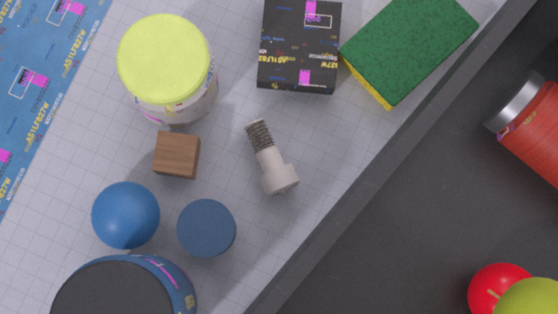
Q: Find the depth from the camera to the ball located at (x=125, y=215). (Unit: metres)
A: 0.523 m.
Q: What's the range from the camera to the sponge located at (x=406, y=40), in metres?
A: 0.584 m.
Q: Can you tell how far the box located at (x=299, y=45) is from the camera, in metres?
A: 0.580 m.
